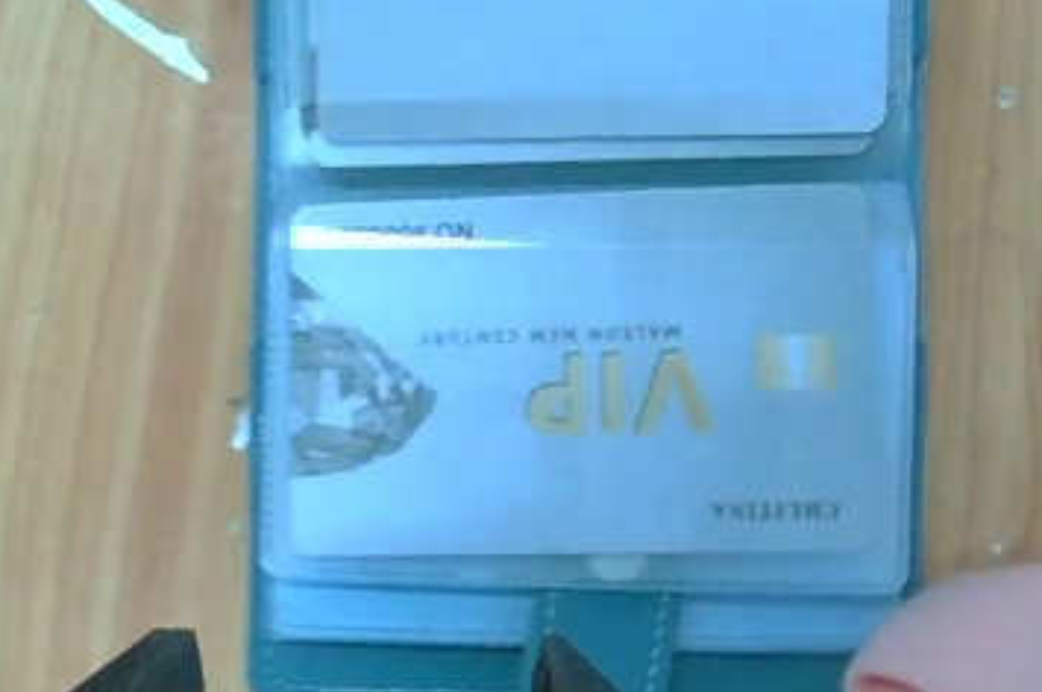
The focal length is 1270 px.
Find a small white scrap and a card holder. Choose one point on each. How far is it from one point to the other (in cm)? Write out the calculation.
Small white scrap: at (168, 45), depth ≈ 20.8 cm
Card holder: at (591, 397), depth ≈ 18.6 cm
Offset across the image ≈ 9.0 cm
Depth offset = 20.8 − 18.6 = 2.2 cm
Distance = √(offset across the image² + depth offset²) = √(9.0² + 2.2²) = 9.3 cm
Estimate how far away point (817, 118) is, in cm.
18.6
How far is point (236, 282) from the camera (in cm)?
20.7
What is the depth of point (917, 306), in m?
0.192
